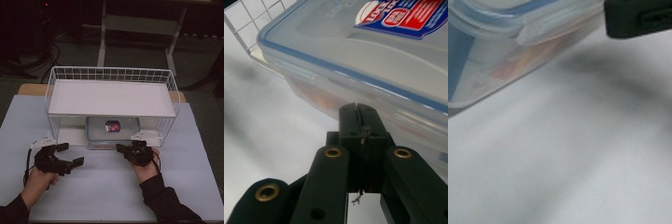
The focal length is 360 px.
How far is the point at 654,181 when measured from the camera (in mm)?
243

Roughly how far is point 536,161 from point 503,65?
2.30 inches

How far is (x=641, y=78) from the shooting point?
1.052 feet

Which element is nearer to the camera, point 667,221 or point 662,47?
point 667,221

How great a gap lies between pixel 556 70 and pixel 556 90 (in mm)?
23

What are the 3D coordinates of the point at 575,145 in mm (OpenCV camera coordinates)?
(9, 21, 232)

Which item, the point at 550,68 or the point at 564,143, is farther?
the point at 550,68

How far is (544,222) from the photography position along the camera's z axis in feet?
0.612

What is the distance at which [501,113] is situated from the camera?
0.726 feet

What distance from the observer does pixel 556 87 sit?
262 millimetres

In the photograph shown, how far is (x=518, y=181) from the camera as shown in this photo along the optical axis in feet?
0.642

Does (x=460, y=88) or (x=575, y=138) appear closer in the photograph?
(x=460, y=88)

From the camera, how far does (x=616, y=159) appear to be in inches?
9.48

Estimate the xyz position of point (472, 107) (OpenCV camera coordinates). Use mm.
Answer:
(-53, -3, 214)

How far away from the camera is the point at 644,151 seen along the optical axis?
258 mm

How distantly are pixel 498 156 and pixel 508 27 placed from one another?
0.256 ft

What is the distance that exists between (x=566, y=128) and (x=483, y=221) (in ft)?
0.289

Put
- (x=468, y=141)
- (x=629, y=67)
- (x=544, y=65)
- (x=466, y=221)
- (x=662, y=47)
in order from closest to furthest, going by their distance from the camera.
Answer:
(x=466, y=221) < (x=468, y=141) < (x=544, y=65) < (x=629, y=67) < (x=662, y=47)

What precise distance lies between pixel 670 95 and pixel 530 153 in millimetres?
165

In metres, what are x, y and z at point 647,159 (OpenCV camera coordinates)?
(0.059, 0.032, 0.254)

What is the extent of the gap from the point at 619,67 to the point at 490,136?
154 mm

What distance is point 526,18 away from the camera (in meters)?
0.160

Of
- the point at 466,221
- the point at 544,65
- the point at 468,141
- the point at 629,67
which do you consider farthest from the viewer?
the point at 629,67
